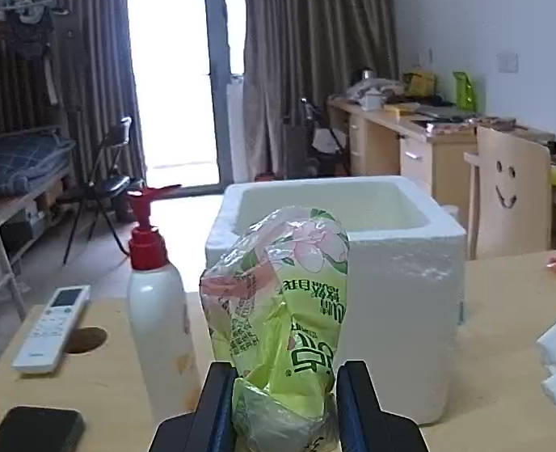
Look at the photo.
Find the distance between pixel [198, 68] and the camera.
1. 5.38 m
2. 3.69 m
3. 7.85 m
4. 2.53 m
2
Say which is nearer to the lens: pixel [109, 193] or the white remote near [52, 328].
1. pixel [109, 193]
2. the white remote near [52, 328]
2
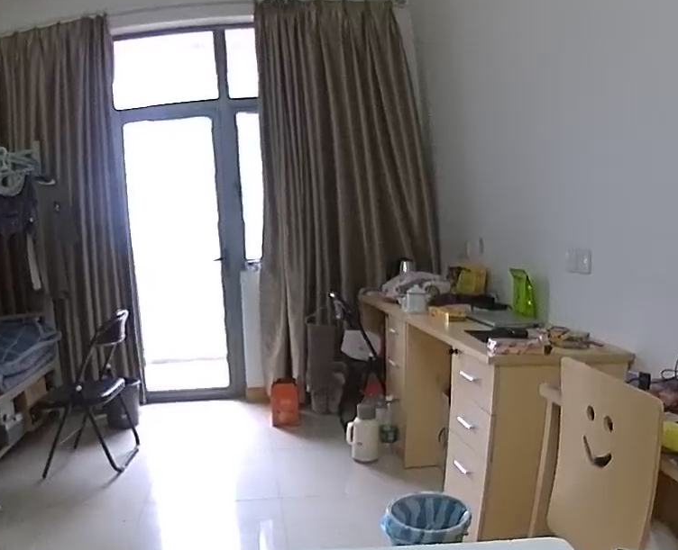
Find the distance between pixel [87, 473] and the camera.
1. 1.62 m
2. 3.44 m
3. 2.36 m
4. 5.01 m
3
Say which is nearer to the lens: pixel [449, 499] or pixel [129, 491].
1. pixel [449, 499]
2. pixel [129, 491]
1
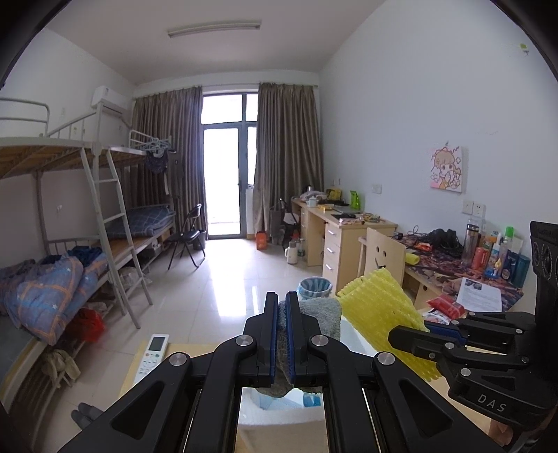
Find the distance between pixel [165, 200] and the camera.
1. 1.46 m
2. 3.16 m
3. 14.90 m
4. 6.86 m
2
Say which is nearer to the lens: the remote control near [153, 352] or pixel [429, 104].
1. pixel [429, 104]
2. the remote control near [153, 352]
2
